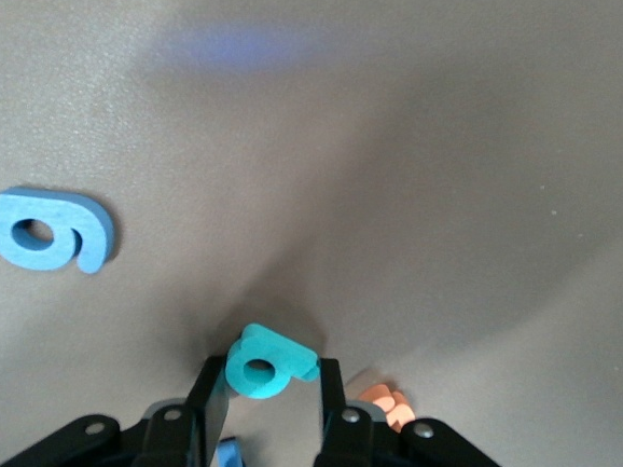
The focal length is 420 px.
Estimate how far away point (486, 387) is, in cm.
17.6
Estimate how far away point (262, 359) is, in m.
0.16
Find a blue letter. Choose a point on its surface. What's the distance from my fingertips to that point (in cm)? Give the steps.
Where the fingertips would meet: pixel (274, 383), depth ≈ 16.4 cm
Blue letter: pixel (50, 230), depth ≈ 13.1 cm
Forward = object depth − fingertip depth = 13.1 − 16.4 = -3.3 cm
Right of the fingertips ≈ -6.9 cm
Down from the fingertips ≈ -6.0 cm
Straight-line distance = √(forward² + right² + down²) = √((-3.3)² + (-6.9)² + (-6.0)²) = 9.7 cm
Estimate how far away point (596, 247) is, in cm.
15.9
